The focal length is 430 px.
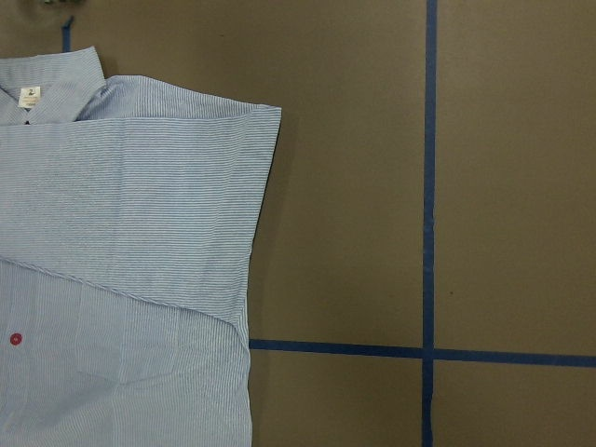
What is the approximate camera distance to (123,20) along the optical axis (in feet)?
1.57

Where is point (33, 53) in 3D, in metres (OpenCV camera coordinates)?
(-0.308, -0.195, 0.496)

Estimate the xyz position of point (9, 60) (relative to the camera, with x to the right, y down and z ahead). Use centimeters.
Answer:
(-33.6, -18.7, 49.7)

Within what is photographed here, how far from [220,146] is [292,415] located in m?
0.28

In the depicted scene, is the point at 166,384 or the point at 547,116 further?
the point at 166,384

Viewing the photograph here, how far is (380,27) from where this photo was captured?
1.419 ft

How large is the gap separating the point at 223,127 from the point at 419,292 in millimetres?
258

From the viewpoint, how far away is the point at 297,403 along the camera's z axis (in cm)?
41.6

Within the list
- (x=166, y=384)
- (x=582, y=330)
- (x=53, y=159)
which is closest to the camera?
(x=582, y=330)

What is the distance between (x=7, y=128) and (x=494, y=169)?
1.703 ft

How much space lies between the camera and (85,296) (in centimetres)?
45.7

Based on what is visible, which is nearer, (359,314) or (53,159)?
(359,314)

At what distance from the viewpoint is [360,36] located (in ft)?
1.43

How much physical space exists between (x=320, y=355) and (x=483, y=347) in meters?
0.15

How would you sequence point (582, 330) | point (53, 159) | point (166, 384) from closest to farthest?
1. point (582, 330)
2. point (166, 384)
3. point (53, 159)

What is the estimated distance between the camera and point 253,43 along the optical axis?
453 millimetres

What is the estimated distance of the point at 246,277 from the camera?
0.42m

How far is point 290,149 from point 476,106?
18.4 cm

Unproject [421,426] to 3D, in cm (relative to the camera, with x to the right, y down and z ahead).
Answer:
(11.3, 18.8, 39.7)

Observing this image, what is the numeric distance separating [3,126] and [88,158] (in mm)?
116

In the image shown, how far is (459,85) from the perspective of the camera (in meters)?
0.42

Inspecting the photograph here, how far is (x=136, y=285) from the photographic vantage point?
445 millimetres
